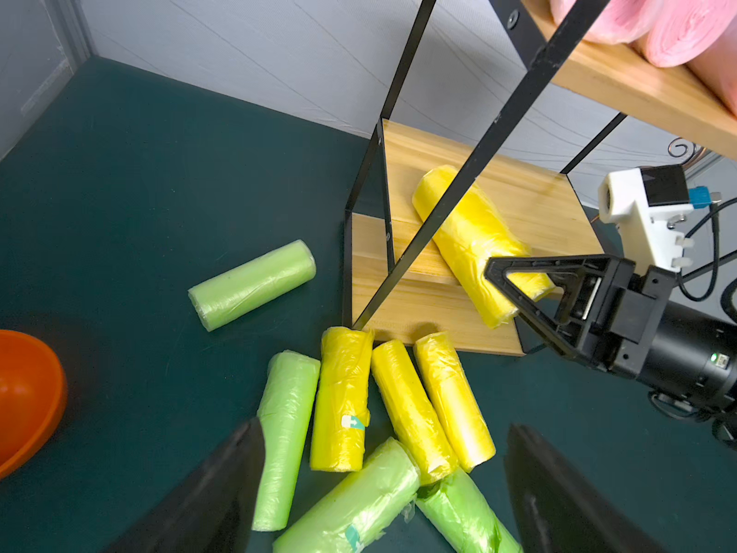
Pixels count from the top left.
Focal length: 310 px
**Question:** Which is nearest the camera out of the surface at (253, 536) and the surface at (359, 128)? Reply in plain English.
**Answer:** Pretty sure it's the surface at (253, 536).

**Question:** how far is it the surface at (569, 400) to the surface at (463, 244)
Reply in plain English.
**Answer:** Around 371 mm, point to point.

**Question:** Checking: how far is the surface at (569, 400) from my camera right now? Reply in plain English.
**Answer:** The surface at (569, 400) sits about 458 mm away.

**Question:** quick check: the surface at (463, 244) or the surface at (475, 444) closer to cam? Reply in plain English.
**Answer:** It's the surface at (463, 244).

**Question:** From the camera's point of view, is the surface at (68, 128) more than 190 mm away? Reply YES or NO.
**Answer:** YES

